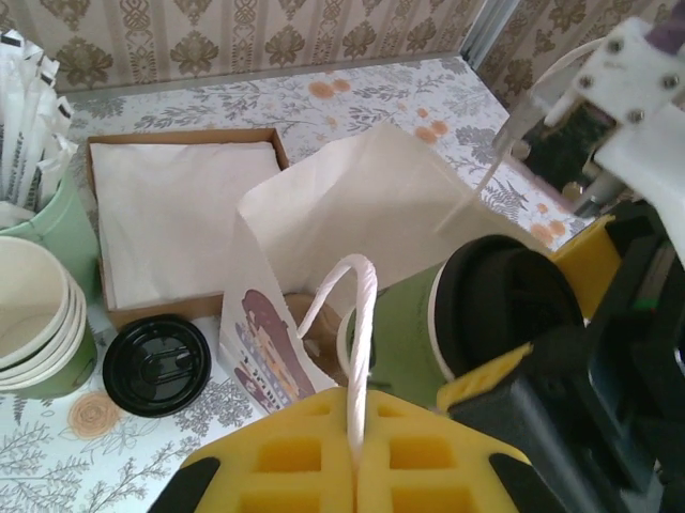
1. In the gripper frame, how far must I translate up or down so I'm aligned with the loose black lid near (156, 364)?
down by 7.3 inches
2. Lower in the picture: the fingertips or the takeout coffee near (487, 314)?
the fingertips
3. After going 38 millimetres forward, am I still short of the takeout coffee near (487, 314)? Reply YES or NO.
YES
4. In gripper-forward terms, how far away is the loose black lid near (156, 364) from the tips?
~9.1 inches
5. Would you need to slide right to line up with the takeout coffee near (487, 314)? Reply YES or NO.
YES
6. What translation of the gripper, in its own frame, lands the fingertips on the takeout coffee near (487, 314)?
right by 2.2 inches; down by 0.9 inches; forward by 2.8 inches
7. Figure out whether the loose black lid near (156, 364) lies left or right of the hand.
left
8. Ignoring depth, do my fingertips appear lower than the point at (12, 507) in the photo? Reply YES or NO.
NO
